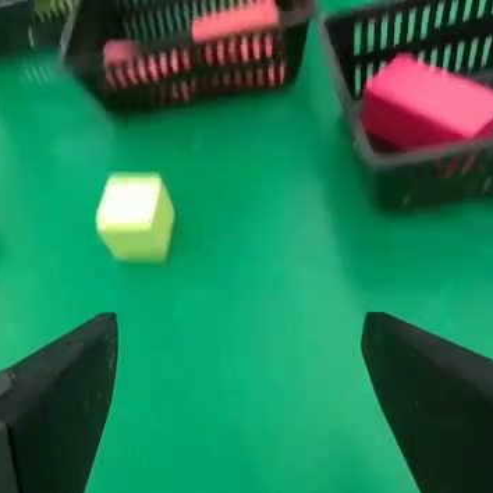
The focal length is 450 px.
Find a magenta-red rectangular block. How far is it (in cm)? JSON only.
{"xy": [428, 109], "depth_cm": 20.5}
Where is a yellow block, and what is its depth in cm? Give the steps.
Location: (134, 215)
Edge pixels: (135, 174), (135, 261)
Apparent size = 261 - 174 = 87 px
True size ≈ 4.4 cm
Distance from the camera = focal length · true size / apparent size = 450 · 4.4 / 87 = 22.8 cm
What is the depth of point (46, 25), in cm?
35.6
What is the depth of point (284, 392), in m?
0.18
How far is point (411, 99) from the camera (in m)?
0.21
